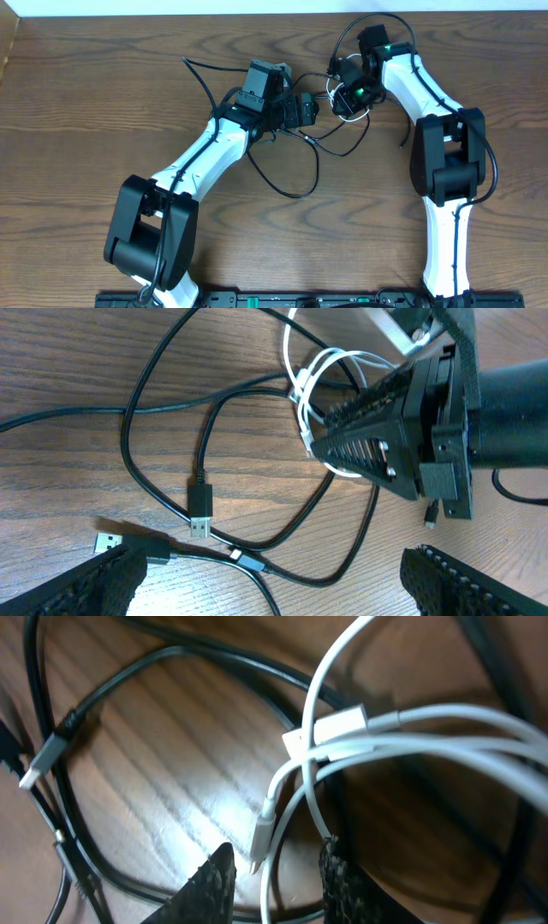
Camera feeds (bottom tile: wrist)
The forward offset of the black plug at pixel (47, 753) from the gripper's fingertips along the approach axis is 4.9 centimeters.
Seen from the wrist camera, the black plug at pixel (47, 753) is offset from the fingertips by 10.6 centimeters left.
